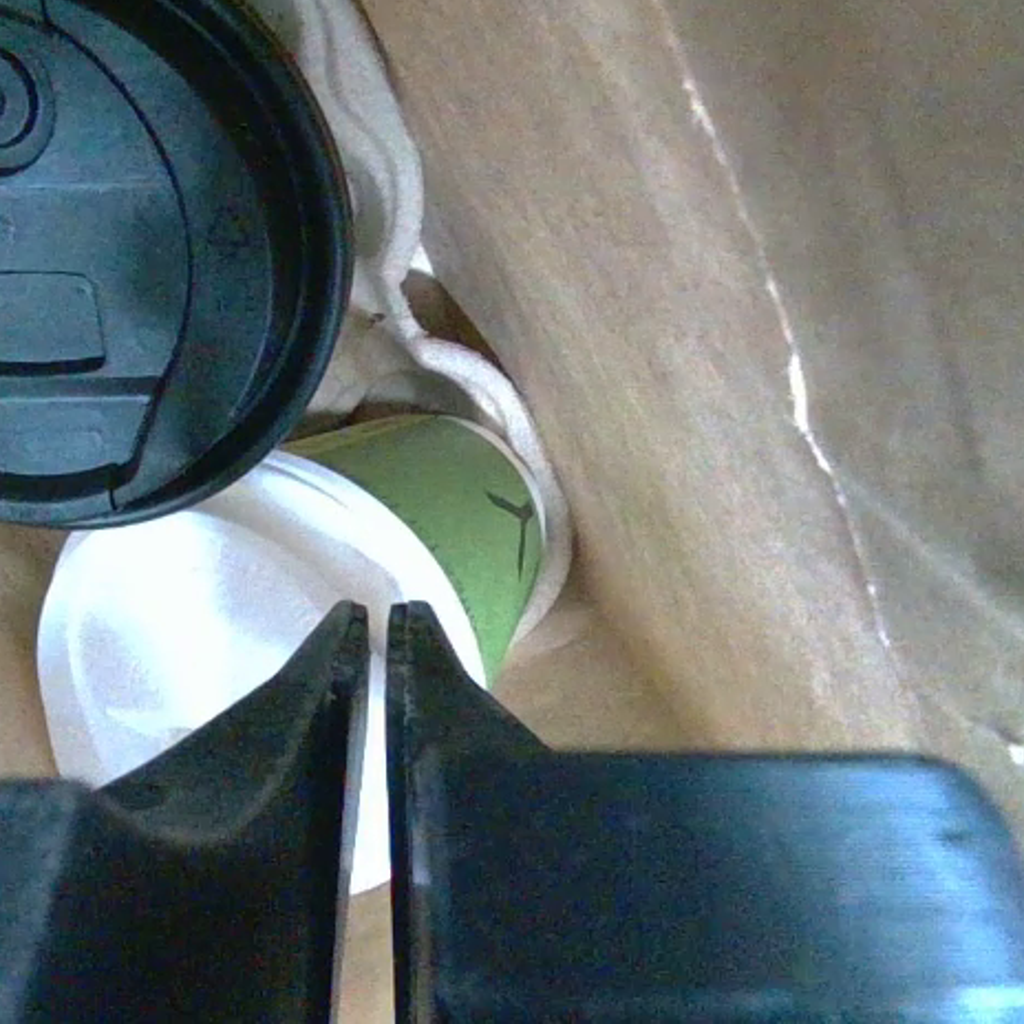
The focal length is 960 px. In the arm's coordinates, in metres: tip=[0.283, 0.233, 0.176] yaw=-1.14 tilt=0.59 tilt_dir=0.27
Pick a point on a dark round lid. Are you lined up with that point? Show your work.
Dark round lid: at (40, 201)
Going straight down, the gripper lands at: (359, 545)
Offset right in the picture ≈ -0.050 m
Offset up in the picture ≈ 0.061 m
Picture right, in the arm's axes = (cos(yaw), sin(yaw)) = (cos(-1.14), sin(-1.14)) = (0.418, -0.909)
Picture up, in the arm's axes = (-sin(yaw), cos(yaw)) = (0.909, 0.418)
Move = offset right * picture right + offset up * picture up = -0.050 * (0.418, -0.909) + 0.061 * (0.909, 0.418) = (0.035, 0.071) m
Target = tip + move = (0.283, 0.233) + (0.035, 0.071) = (0.318, 0.304) m
Distance to move = sqrt(0.035^2 + 0.071^2) = 0.079 m
Lined up (within 0.02 m)? 0.079 >= 0.02, so no
